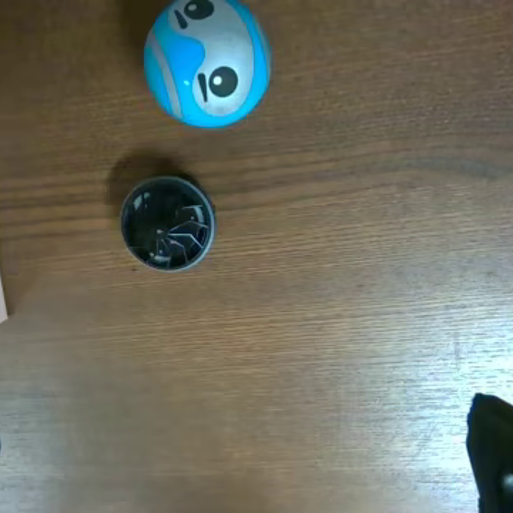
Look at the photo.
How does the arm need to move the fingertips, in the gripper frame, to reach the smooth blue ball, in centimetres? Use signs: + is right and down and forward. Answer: [-0.7, -7.0, +13.9]
